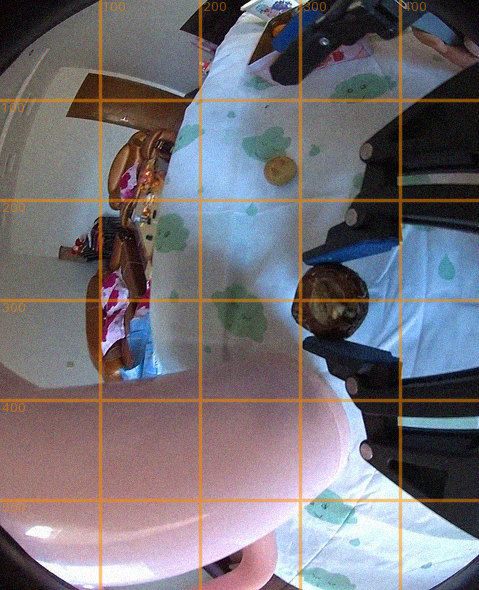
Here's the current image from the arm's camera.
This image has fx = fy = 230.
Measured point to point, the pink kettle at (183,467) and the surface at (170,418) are 1.0in apart.
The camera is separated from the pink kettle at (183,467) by 2.9in.
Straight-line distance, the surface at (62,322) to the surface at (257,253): 129.8in.
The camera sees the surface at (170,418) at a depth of 3.6in.
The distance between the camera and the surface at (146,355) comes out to 36.7in.
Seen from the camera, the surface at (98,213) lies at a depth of 125.1in.
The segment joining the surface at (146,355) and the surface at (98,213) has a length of 146.7in.
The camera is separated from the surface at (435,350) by 3.7in.
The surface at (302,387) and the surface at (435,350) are 3.5in apart.
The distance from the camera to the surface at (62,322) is 88.3in.
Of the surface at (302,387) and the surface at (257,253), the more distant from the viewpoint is the surface at (257,253).
